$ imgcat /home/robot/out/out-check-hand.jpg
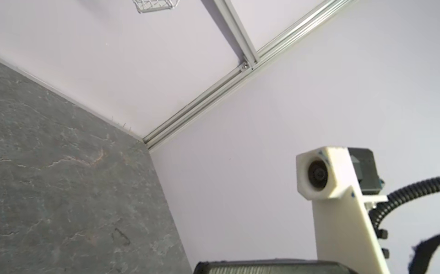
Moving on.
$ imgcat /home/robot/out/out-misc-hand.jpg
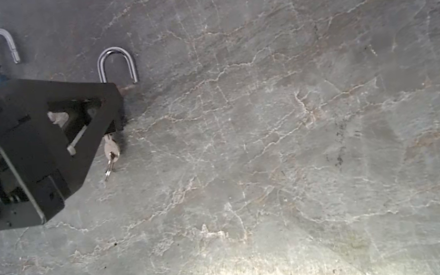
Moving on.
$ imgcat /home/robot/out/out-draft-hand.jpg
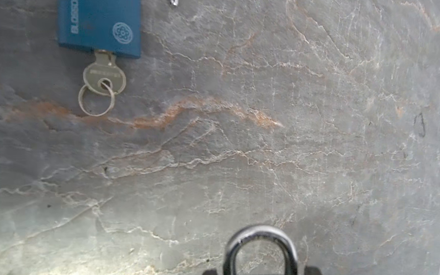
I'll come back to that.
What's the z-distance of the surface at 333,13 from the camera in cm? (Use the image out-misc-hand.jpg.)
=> 20.6 cm
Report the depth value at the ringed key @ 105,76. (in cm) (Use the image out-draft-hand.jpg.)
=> 14.8 cm
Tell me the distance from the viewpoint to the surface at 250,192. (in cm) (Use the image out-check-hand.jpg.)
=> 79.8 cm
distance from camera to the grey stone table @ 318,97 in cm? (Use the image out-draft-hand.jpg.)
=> 23.8 cm
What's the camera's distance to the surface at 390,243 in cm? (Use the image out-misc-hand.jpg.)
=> 20.4 cm
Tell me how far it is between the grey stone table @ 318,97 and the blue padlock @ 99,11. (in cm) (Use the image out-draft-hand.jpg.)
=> 18.8 cm
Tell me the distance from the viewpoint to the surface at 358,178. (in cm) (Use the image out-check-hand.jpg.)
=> 20.9 cm
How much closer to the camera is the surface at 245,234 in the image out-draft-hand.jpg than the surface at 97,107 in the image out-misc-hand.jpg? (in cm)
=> 17.6 cm
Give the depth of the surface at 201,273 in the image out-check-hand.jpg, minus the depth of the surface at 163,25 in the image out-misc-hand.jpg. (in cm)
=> -10.4 cm
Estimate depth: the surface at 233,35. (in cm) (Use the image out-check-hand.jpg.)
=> 74.9 cm
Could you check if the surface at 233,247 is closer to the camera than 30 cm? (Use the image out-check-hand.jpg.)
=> No
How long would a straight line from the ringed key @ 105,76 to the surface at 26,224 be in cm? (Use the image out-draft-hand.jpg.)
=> 8.1 cm
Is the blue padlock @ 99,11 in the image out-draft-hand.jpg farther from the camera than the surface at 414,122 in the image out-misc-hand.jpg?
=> No
